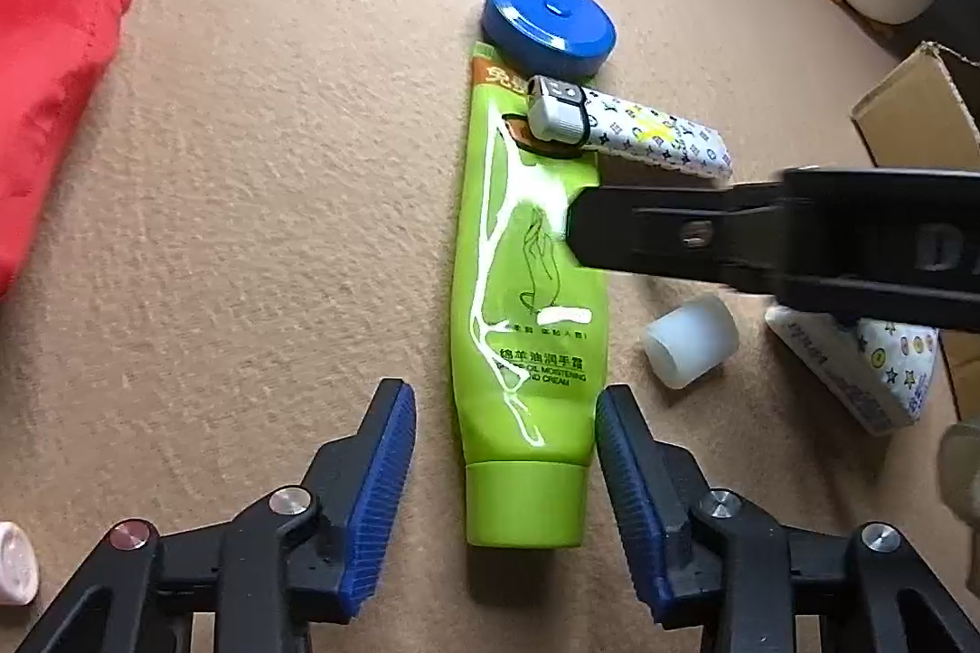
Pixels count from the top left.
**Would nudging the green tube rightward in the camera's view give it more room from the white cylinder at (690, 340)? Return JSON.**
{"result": "no"}

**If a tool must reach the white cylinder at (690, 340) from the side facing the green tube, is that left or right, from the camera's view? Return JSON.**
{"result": "left"}

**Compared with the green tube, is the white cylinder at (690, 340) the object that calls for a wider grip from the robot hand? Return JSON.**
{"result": "no"}

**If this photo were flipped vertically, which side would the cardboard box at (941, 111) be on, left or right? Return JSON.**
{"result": "right"}

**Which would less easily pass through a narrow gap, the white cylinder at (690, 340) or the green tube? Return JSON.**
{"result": "the green tube"}

